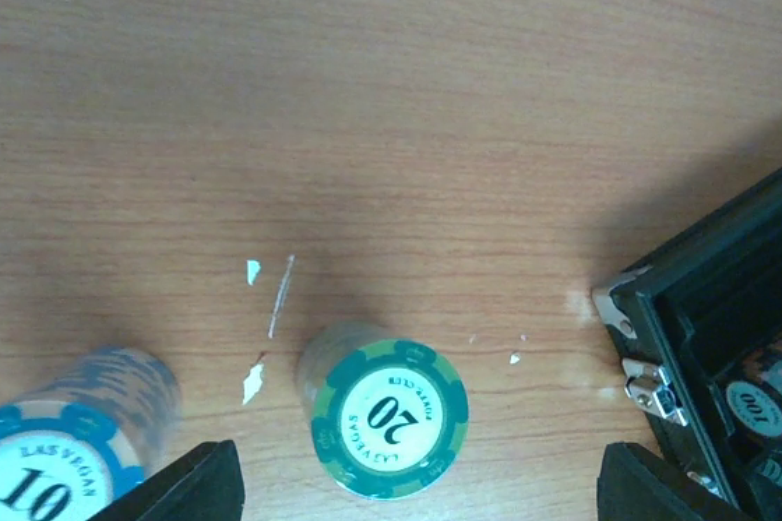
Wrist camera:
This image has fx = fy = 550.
Measured left/right from the fingertips, the silver latch at (648,387) sits 3.4 inches to the right.
From where the picture was taken, the silver latch at (648,387) is about 8.2 inches away.
